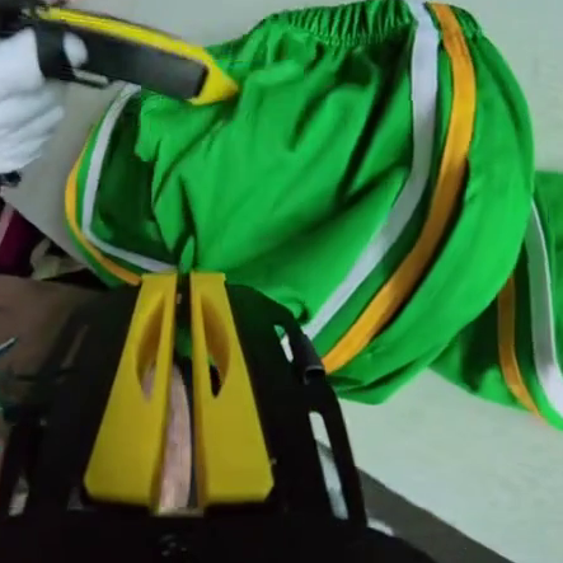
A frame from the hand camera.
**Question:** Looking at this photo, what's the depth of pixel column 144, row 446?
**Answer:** 6.2cm

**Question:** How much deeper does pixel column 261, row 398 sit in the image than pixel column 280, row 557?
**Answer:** 3.2cm

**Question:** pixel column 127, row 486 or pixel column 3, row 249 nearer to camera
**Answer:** Pixel column 127, row 486

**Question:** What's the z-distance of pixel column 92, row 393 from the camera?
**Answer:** 6.8cm

